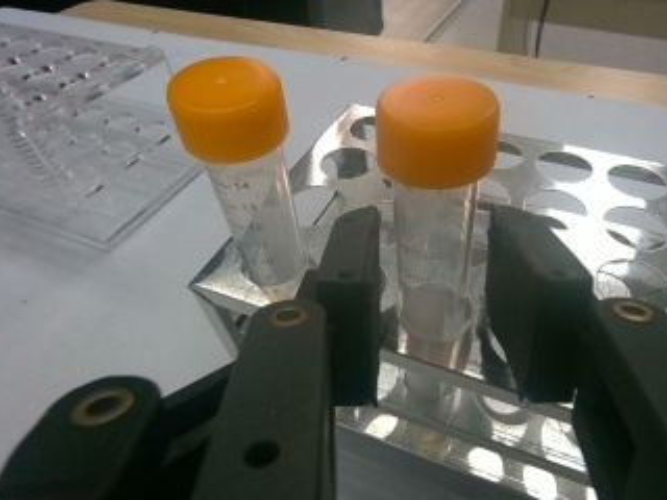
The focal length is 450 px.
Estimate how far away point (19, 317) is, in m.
0.201
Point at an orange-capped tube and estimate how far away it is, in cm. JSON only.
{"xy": [436, 113], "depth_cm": 7.2}
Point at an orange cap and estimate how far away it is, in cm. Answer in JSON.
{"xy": [226, 98], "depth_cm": 8.0}
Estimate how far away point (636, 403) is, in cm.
5.7
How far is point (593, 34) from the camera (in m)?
1.415
